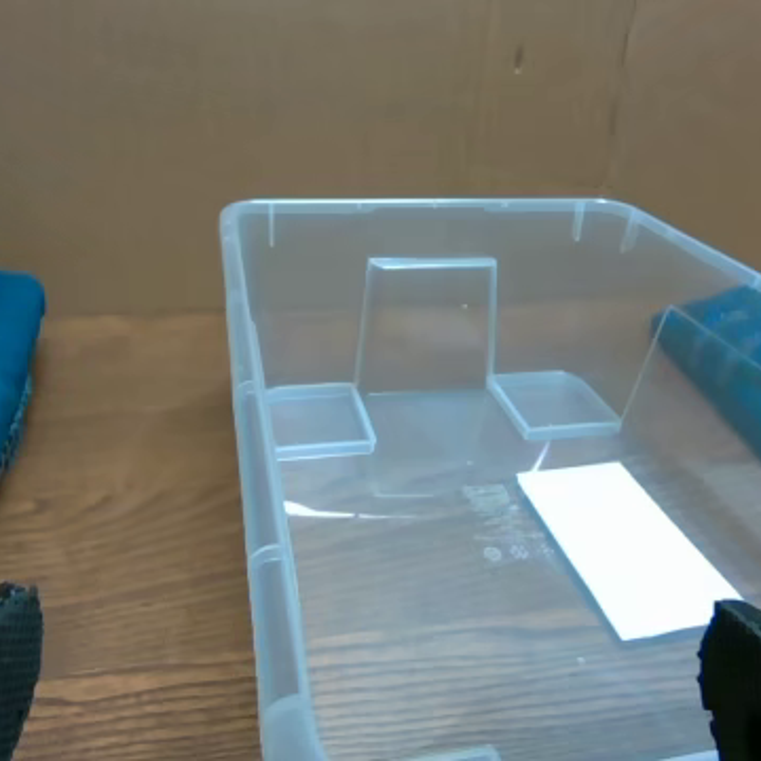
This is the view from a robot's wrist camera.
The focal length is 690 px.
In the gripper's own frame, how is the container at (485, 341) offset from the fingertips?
right by 82 mm; down by 116 mm; forward by 379 mm
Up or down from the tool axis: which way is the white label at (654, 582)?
down
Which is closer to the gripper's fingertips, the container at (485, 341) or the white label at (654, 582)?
white label
